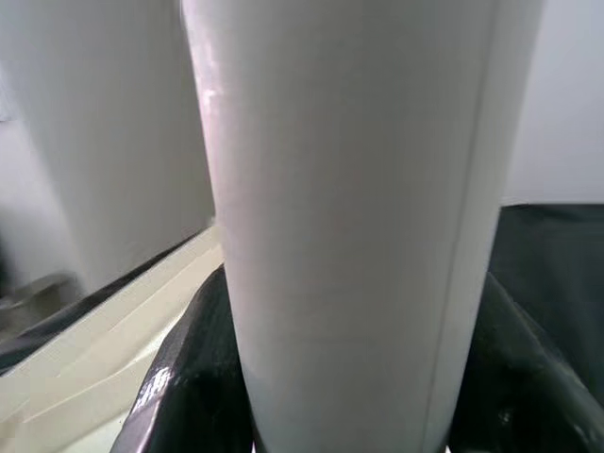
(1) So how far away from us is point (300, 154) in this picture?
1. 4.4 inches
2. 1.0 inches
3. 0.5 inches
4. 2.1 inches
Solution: 4. 2.1 inches
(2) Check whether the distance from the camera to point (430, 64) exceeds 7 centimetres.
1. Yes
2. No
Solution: 2. No
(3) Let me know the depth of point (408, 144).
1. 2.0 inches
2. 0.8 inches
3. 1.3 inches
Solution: 1. 2.0 inches
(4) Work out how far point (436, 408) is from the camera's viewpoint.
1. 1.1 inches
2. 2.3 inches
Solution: 2. 2.3 inches
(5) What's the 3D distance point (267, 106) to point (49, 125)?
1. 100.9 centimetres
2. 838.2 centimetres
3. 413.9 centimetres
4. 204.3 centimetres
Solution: 1. 100.9 centimetres
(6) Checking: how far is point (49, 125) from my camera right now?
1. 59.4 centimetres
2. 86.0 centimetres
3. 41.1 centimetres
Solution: 2. 86.0 centimetres
